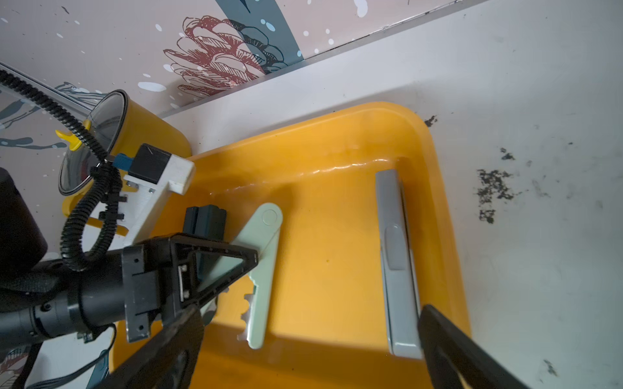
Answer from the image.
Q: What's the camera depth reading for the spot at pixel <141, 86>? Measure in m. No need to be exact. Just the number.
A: 0.50
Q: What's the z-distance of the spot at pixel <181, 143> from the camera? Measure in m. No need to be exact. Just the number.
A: 0.40
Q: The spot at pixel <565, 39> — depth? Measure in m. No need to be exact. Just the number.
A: 0.21
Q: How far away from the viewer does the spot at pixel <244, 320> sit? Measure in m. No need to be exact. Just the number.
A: 0.25
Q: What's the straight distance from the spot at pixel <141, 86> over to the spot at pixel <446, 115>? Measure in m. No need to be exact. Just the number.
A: 0.62
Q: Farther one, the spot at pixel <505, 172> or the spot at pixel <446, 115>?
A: spot at pixel <446, 115>
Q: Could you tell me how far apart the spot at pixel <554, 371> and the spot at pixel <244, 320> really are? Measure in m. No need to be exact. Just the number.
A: 0.26
